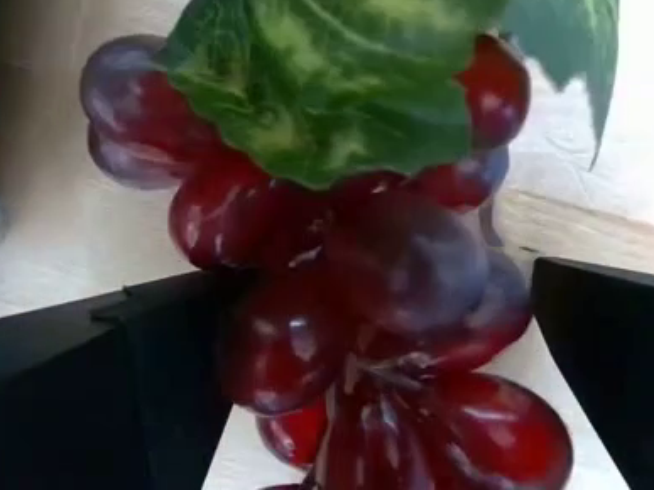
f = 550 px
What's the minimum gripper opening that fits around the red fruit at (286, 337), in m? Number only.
0.020

